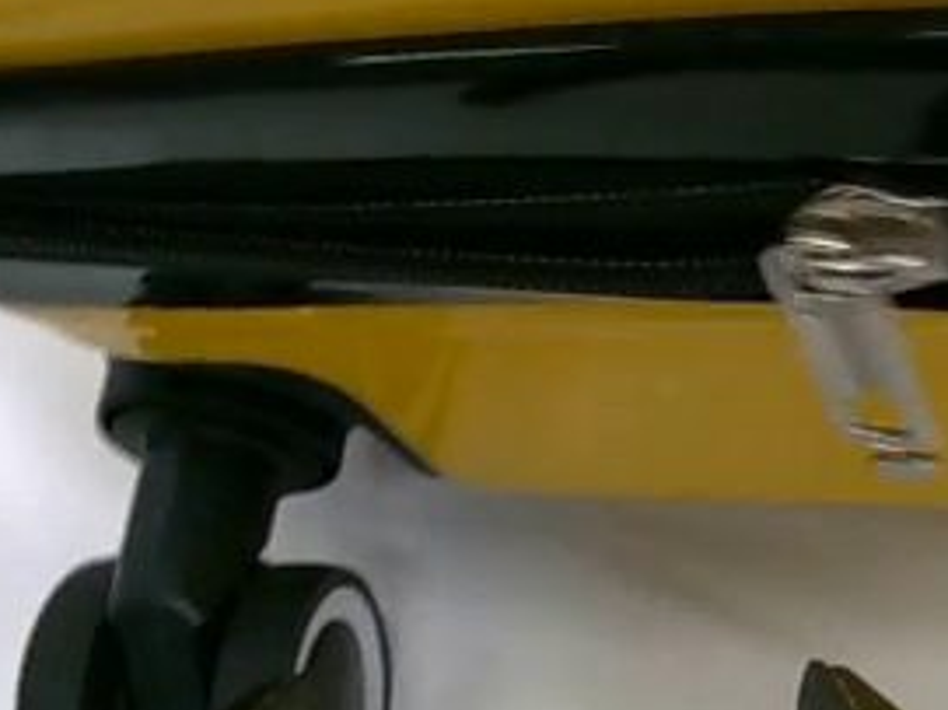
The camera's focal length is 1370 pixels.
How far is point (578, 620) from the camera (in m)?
0.268
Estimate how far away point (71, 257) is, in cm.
15.4
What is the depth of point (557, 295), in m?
0.143
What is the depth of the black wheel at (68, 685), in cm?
22.6
